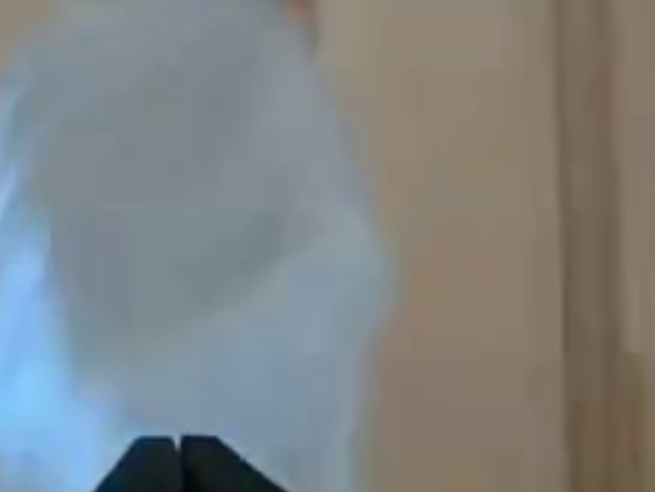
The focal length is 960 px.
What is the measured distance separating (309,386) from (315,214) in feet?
0.16

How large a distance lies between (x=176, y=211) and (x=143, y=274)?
20 millimetres

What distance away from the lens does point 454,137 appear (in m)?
0.30

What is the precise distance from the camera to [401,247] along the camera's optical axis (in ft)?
0.96

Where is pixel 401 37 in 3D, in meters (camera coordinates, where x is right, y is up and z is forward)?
(0.020, 0.061, 0.304)

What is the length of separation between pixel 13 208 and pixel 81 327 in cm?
3.8

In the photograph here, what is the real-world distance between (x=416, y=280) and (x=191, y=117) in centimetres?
8.0

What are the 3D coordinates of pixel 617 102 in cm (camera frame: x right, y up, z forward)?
(8.4, 4.2, 32.1)

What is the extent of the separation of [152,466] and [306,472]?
0.18 m

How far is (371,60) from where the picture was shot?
30.0 cm

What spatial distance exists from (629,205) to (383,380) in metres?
0.09

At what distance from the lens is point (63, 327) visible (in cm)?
25.7

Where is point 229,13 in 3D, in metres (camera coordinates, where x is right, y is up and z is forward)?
(-0.030, 0.068, 0.289)

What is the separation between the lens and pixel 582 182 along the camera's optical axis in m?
0.31

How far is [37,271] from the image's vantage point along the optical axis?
0.26 meters

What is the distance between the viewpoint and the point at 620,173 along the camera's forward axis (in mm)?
317

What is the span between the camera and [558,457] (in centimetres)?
29.4

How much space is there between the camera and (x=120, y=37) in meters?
0.28
